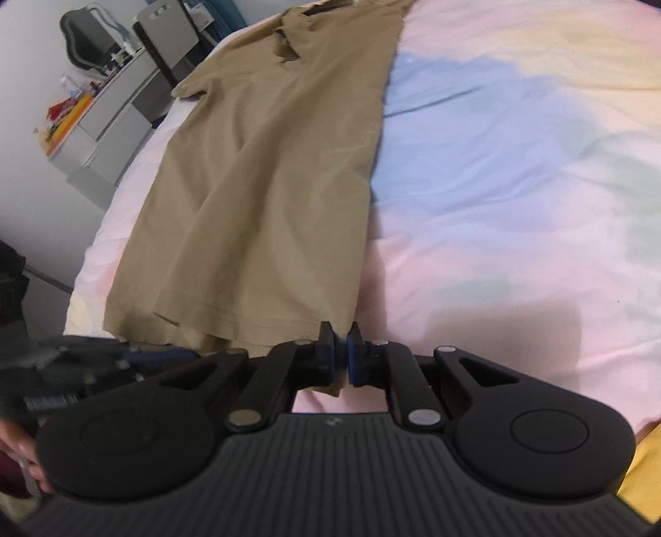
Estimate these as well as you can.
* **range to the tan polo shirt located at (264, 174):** 261 millimeters.
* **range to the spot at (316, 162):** 265 millimeters.
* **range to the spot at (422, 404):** 61 millimeters.
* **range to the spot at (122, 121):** 1000 millimeters.
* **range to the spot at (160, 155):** 454 millimeters.
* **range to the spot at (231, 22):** 1432 millimeters.
